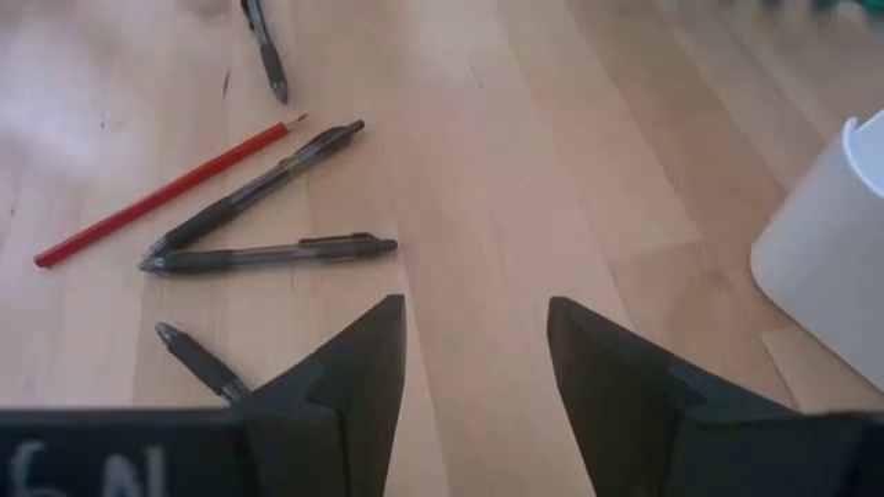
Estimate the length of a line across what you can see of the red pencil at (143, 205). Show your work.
True size ≈ 17.5 cm
Opposite edges: (37, 264), (306, 116)
Apparent size = sqrt((306 - 37)^2 + (264 - 116)^2) = 307 px
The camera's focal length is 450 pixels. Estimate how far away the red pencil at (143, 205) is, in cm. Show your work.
Depth = focal length * true size / apparent size = 450 * 17.5 / 307 = 25.7 cm
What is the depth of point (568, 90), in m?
0.262
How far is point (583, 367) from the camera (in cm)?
8.7
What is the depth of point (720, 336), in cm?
18.6
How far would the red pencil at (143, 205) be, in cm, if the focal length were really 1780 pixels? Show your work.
Depth = focal length * true size / apparent size = 1780 * 17.5 / 307 = 101.5 cm
